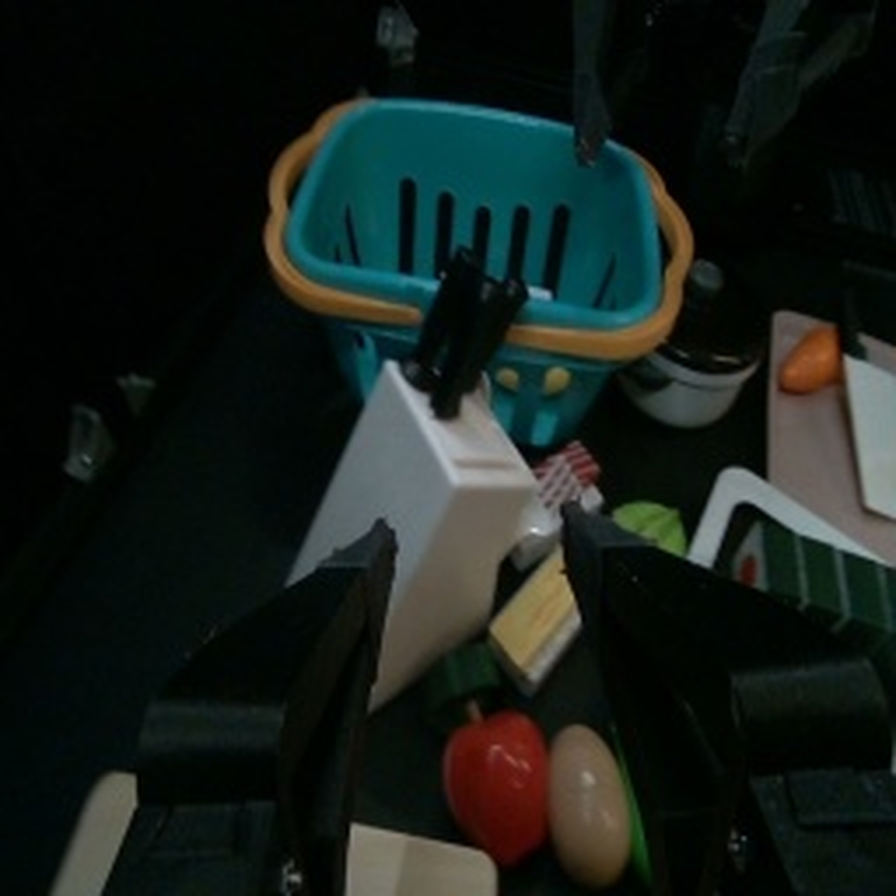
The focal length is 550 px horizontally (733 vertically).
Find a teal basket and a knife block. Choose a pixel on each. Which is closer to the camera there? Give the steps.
Teal basket: at (386, 194), depth: about 44.9 cm
Knife block: at (456, 491), depth: about 24.4 cm
Comparison: 24.4 < 44.9
Closer: knife block
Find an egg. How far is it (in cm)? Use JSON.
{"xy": [589, 820], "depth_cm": 25.9}
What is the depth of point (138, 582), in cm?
34.7
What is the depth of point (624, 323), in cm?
31.1
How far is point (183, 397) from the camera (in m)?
0.422
